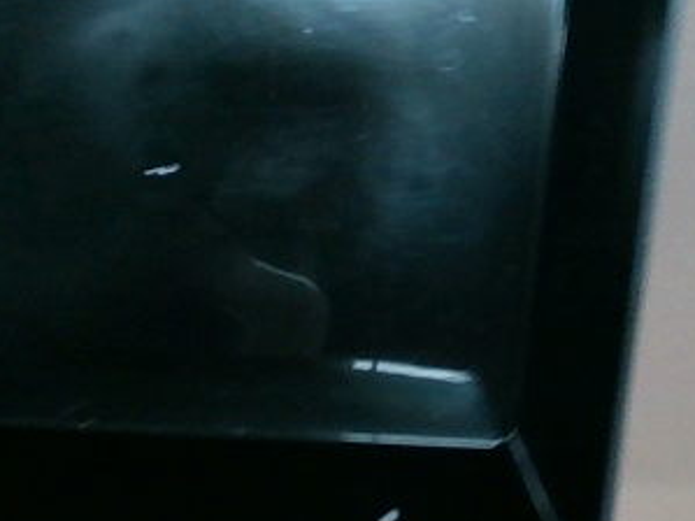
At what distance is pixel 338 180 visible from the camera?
1.176 feet

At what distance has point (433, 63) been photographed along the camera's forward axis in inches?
13.62

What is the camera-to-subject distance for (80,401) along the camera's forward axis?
38.2cm

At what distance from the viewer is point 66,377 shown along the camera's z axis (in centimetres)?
38.0

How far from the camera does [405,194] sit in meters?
0.360

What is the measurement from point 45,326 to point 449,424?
0.174m

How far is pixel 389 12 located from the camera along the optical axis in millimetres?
341

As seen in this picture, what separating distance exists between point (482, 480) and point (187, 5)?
8.57 inches

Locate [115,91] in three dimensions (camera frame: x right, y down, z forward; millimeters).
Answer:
(-91, -66, 349)

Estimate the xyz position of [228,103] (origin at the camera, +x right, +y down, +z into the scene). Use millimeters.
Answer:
(-46, -62, 350)

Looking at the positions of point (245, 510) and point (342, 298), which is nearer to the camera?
point (245, 510)

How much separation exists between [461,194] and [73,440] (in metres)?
0.188

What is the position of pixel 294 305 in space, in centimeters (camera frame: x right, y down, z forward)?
(-2.2, 1.8, 37.2)

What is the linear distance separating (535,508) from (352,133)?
159mm

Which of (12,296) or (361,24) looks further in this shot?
(12,296)

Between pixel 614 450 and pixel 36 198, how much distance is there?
238 millimetres

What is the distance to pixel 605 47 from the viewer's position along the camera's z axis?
0.997ft

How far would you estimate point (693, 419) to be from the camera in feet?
1.267

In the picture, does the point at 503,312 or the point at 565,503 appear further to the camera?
the point at 503,312

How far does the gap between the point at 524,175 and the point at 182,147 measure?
13.6 cm

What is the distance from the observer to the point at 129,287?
370 millimetres
